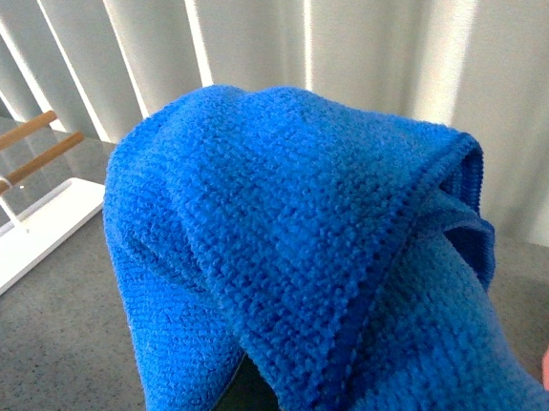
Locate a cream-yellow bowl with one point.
Not in the image
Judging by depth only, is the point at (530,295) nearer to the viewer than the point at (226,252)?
No
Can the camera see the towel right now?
Yes
